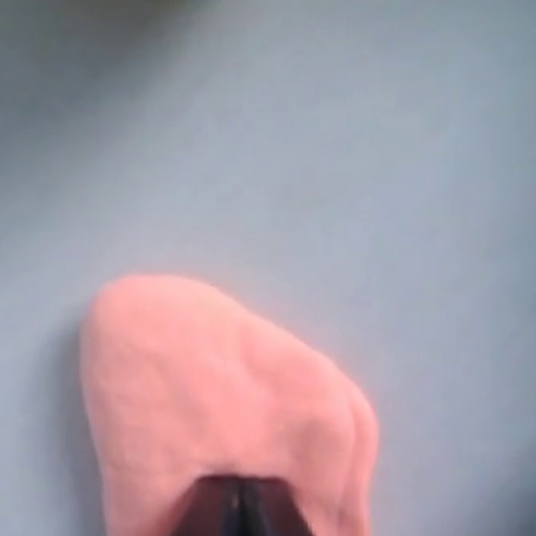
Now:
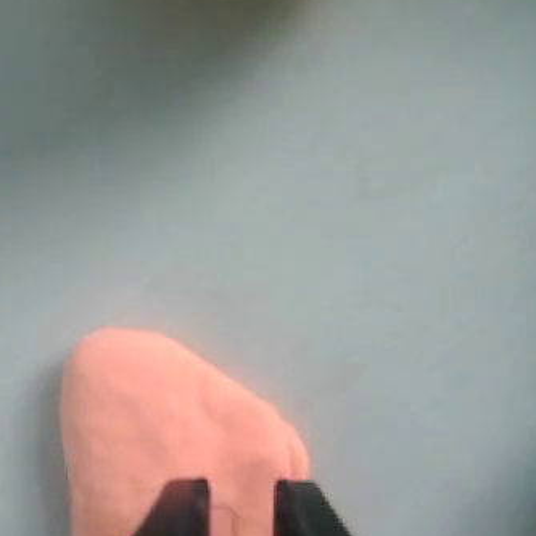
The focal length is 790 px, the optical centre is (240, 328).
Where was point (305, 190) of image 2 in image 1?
[253, 169]
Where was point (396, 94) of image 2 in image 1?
[357, 45]
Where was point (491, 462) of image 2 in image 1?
[492, 483]
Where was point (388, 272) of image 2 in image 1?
[358, 263]
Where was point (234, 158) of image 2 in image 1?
[167, 134]
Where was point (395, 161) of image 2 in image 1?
[359, 128]
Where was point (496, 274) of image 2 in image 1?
[489, 260]
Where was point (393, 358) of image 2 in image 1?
[369, 363]
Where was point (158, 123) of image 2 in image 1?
[76, 95]
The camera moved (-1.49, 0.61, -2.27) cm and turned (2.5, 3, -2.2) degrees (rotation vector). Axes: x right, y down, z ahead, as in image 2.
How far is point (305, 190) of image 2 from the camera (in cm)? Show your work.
Match in image 1: (253, 169)
Lens distortion: small
With the camera's turn undone = (253, 169) rotated by (-2.5, -3, 2.2) degrees = (217, 204)
Disparity in x = 217 − 305 = -88 px
Pixels from centre = 217 − 240 = -23 px
Depth = (focal length × move right − pixels from centre × move ahead) / disparity = (790 × (-1.49) − (-23) × (-2.27)) / (-88) = (-1177.1 − 52.21) / (-88) = -1229.31 / (-88) = 14.0 cm
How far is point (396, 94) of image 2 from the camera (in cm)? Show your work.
Match in image 1: (357, 45)
Lens distortion: small
With the camera's turn undone = (357, 45) rotated by (-2.5, -3, 2.2) degrees = (324, 89)
Disparity in x = 324 − 396 = -72 px
Pixels from centre = 324 − 240 = 84 px
Depth = (focal length × move right − pixels from centre × move ahead) / disparity = (790 × (-1.49) − 84 × (-2.27)) / (-72) = (-1177.1 − (-190.68)) / (-72) = -986.42 / (-72) = 13.7 cm
